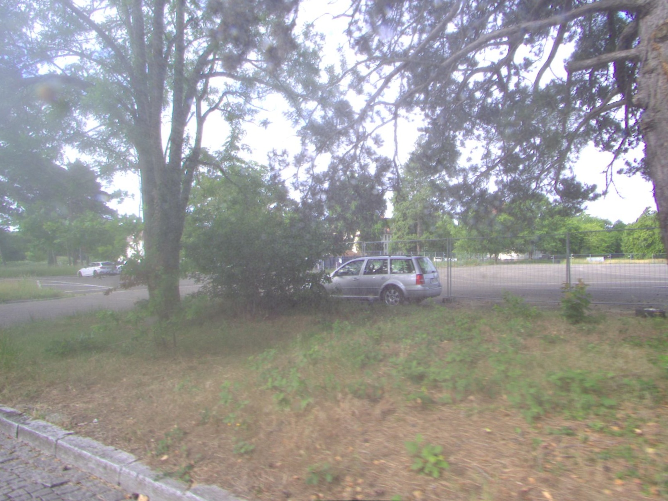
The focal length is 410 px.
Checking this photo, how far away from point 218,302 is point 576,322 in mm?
7740

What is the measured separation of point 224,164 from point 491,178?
7201mm

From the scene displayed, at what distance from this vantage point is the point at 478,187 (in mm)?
12929

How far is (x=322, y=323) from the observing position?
317 inches

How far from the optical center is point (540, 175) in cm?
1050

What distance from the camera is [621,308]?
10679 millimetres

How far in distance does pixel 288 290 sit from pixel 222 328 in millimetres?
1802

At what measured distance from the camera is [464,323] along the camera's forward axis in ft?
20.1

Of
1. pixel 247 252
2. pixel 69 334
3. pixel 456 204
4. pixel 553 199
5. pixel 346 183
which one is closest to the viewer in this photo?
pixel 69 334

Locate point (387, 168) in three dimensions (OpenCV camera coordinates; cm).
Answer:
(120, -177, 919)

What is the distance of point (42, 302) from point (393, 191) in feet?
43.7

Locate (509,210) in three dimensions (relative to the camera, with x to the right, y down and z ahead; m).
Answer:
(5.19, -1.14, 11.89)

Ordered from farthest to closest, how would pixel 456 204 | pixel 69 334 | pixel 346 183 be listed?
pixel 456 204
pixel 346 183
pixel 69 334

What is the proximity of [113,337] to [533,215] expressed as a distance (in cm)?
1149

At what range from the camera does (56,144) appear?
21.7ft

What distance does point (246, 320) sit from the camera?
8998 mm

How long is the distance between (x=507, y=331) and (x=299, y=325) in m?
3.96

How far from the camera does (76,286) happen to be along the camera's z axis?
2351 cm

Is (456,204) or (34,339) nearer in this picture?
(34,339)

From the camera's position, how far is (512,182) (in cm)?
1218

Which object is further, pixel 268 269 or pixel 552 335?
pixel 268 269

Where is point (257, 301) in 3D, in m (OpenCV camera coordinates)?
(-1.70, 1.10, 9.28)

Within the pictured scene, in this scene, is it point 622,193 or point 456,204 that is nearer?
point 622,193
